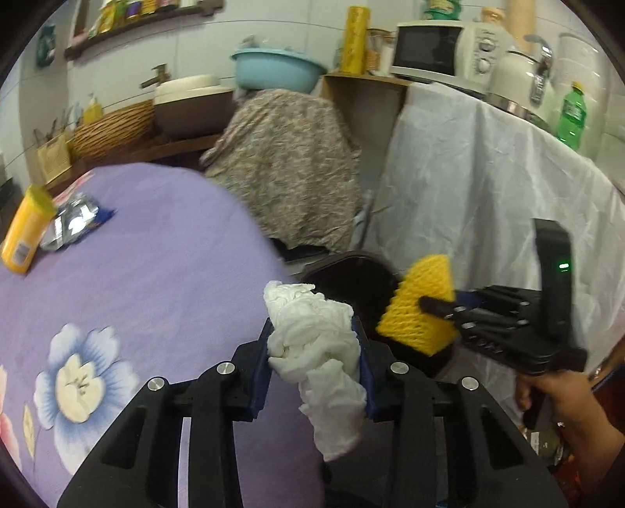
Q: Please report the distance between the lens and the point at column 454, row 377. (Unit: centimetres)
A: Depth: 47.8cm.
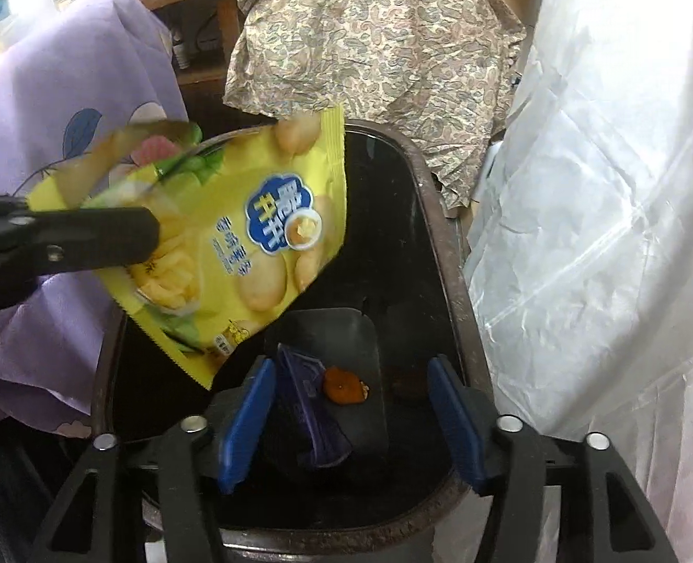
Q: Please report the distance between the lens and the point at column 290, row 149. (Unit: centimetres)
A: Depth: 13.0cm.
